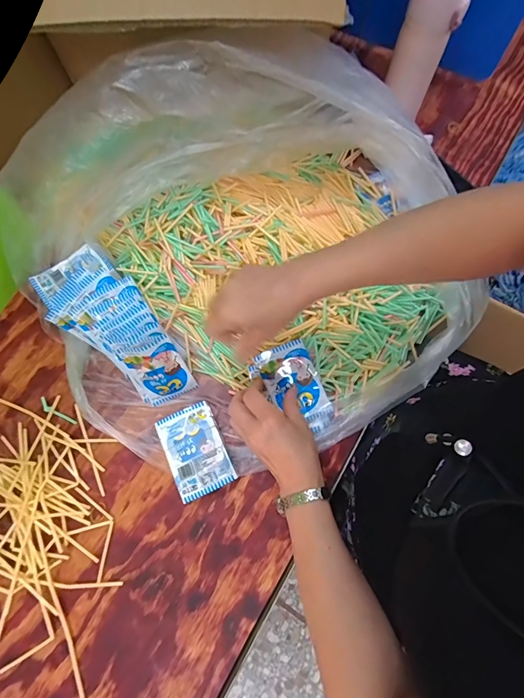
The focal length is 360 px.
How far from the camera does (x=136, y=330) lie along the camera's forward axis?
43.7 cm

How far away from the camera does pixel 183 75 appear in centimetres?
38.6

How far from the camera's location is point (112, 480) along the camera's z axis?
457mm

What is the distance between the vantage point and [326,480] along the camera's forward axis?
18.07 inches

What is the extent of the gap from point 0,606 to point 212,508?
26.3 cm

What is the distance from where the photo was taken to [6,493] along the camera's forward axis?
440 mm

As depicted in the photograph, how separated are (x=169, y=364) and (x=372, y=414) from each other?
259mm

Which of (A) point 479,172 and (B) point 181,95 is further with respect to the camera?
(A) point 479,172

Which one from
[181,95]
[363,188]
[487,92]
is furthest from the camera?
[487,92]

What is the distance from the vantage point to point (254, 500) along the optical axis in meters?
0.449

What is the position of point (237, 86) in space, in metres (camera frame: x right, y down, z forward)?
(-0.029, -0.306, 0.422)

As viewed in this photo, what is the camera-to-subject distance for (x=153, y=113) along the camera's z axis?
39.3 cm

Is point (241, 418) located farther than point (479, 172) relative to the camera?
No

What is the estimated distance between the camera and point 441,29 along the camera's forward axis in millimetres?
491

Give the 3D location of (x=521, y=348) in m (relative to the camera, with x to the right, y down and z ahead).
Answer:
(0.387, -0.001, 0.545)

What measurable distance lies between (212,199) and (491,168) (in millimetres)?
464

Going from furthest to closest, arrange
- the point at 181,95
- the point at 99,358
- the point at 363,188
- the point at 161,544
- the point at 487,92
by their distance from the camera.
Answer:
the point at 487,92
the point at 363,188
the point at 99,358
the point at 161,544
the point at 181,95

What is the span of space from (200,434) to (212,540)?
12.5 cm

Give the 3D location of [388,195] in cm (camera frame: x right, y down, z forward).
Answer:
(18.9, -23.0, 54.5)

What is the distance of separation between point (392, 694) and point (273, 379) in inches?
12.08

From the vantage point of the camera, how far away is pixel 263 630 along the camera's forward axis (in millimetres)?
931

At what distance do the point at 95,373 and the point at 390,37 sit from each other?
776 mm

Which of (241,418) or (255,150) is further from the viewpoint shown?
(255,150)
